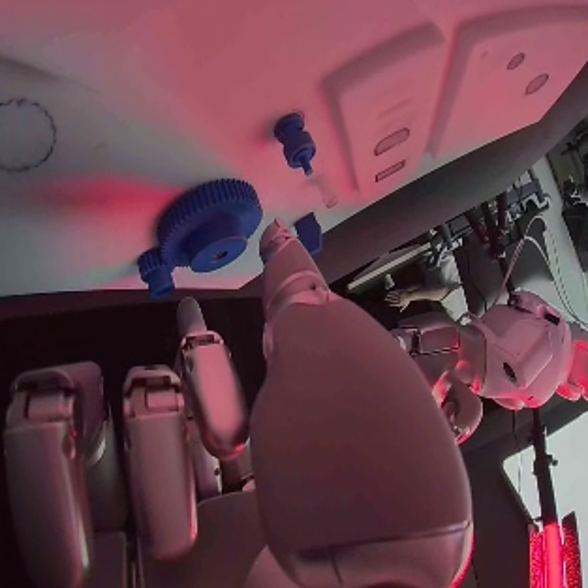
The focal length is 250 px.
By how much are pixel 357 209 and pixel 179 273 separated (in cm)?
17.5

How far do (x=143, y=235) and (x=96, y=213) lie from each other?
34 millimetres

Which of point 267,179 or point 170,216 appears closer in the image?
point 170,216

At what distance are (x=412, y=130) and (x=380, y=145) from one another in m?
0.022

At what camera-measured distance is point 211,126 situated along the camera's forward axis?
8.7 cm

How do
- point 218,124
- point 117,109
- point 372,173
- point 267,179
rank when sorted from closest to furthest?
1. point 117,109
2. point 218,124
3. point 267,179
4. point 372,173

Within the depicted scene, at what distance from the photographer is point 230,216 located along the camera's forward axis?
4.99 inches

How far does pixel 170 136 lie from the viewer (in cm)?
8.0

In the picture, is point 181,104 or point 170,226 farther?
point 170,226

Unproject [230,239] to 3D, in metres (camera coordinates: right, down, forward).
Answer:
(-0.033, -0.024, 0.130)

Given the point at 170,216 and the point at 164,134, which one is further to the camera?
the point at 170,216

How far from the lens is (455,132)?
0.153m

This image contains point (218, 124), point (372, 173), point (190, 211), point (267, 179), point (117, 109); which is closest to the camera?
point (117, 109)

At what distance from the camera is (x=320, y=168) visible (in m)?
0.151

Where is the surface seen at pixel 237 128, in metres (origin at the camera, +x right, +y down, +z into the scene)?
(-0.022, -0.055, 0.095)

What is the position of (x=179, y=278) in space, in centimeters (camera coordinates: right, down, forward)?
(-9.7, -1.2, 20.1)

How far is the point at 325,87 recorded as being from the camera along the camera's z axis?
3.73 inches

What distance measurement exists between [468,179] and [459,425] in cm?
26.0

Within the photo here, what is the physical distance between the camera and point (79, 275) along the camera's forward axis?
0.109 metres

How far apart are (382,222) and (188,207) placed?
28.4 cm

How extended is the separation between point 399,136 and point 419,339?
0.593 ft

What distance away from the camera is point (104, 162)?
0.070 meters

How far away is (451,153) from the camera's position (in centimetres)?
19.2
